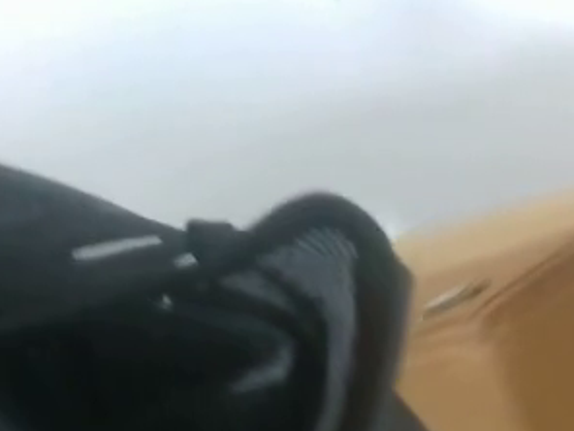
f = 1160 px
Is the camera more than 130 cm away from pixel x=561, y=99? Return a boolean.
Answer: False
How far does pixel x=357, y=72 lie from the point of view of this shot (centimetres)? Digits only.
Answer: 54.7
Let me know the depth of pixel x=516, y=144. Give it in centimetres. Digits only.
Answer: 55.3
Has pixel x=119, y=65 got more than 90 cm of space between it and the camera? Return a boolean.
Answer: False
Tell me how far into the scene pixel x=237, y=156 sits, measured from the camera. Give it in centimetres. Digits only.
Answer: 51.3
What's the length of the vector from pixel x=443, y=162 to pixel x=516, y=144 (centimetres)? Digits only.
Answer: 3.8
